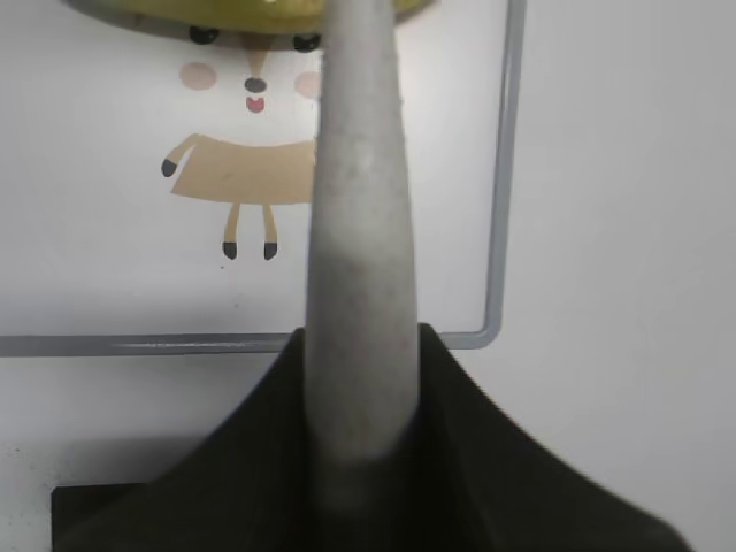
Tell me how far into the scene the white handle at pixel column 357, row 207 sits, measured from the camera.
0.088 meters.
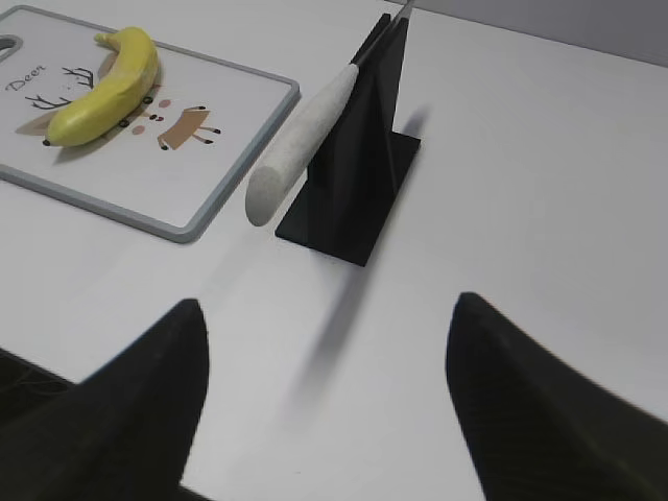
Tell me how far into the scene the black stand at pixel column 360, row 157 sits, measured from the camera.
0.383 meters.
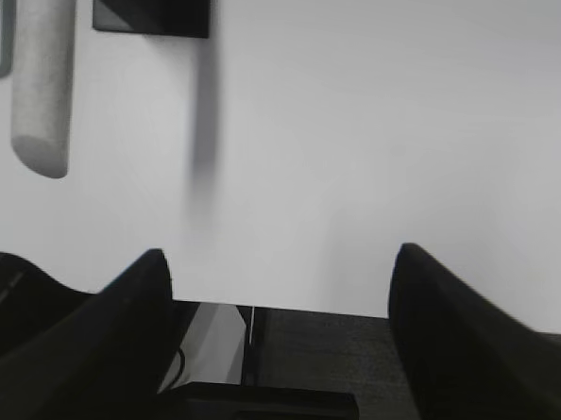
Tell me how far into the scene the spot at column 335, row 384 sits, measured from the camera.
0.979 meters.
